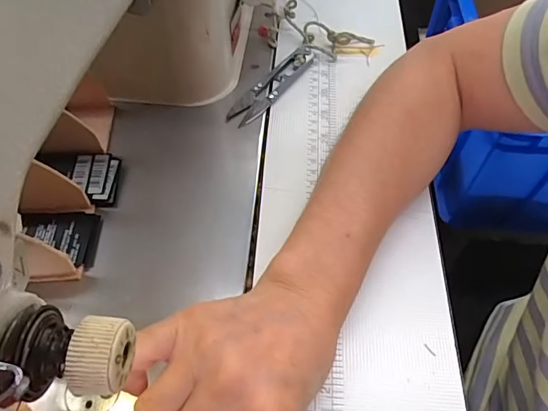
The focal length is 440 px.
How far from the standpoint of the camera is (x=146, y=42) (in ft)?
1.031

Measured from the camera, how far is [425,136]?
276 millimetres

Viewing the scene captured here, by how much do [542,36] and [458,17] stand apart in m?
0.383

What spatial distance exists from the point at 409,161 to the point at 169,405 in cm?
19.0

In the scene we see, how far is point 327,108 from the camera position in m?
0.354

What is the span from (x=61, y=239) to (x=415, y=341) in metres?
0.219

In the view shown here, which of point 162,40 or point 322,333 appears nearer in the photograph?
point 322,333

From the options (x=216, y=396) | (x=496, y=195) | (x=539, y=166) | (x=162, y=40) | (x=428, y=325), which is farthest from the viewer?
(x=496, y=195)

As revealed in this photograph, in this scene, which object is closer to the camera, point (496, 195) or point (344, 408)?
point (344, 408)

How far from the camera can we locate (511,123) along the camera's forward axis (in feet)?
0.958

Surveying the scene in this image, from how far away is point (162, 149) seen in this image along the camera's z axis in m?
0.327

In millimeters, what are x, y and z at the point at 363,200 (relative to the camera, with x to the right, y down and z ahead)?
(51, -3, 247)

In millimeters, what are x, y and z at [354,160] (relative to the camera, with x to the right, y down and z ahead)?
(48, -27, 260)

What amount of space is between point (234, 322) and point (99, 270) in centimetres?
11.5

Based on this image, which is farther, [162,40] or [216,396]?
[162,40]

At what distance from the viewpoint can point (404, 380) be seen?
23.6 cm

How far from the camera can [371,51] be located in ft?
1.304

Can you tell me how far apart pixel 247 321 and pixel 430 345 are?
117mm

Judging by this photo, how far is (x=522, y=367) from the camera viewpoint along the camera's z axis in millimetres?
284

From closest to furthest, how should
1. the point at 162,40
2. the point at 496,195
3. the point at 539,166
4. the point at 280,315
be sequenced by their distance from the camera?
the point at 280,315
the point at 162,40
the point at 539,166
the point at 496,195

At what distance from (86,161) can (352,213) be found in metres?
0.185

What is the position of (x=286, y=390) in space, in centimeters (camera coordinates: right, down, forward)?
(0.5, 7.3, 17.5)

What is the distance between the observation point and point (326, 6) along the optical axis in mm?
501
